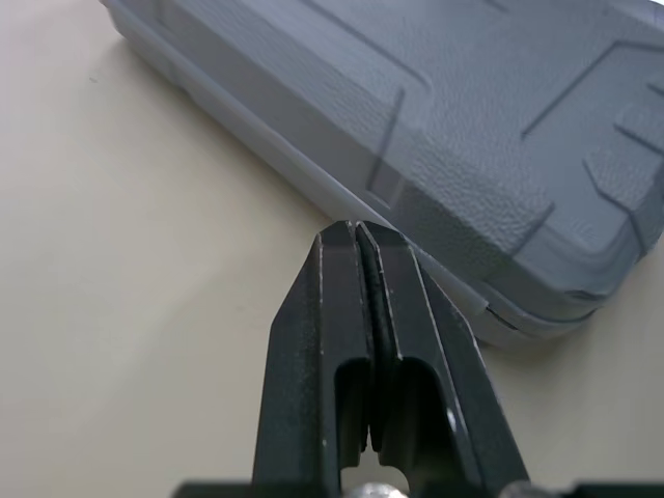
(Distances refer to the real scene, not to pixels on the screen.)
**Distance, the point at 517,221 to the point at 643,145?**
3.8 cm

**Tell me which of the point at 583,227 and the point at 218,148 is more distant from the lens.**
the point at 218,148

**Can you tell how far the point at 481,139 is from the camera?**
9.0 cm

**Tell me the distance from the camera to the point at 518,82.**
9.9 cm

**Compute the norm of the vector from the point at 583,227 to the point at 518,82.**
4.1 cm

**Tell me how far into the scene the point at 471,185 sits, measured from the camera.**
8.5 cm

